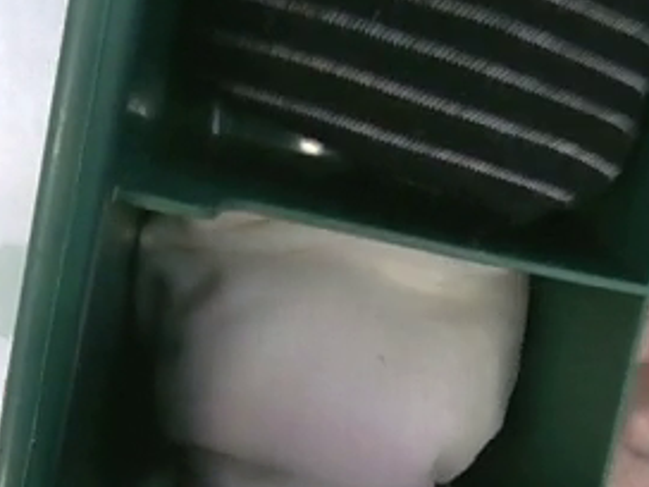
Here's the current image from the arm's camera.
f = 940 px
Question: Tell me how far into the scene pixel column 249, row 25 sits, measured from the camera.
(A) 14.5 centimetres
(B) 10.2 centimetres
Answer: (B)

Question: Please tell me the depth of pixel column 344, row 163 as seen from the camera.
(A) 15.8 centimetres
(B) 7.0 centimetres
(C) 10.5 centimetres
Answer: (C)

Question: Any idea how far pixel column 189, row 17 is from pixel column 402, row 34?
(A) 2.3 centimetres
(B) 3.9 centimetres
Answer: (A)

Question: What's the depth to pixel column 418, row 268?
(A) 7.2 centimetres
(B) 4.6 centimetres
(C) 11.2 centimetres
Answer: (C)

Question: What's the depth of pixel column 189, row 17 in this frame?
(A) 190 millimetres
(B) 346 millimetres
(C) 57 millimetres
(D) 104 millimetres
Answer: (D)

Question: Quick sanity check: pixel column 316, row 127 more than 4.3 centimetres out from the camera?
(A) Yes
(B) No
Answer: (A)

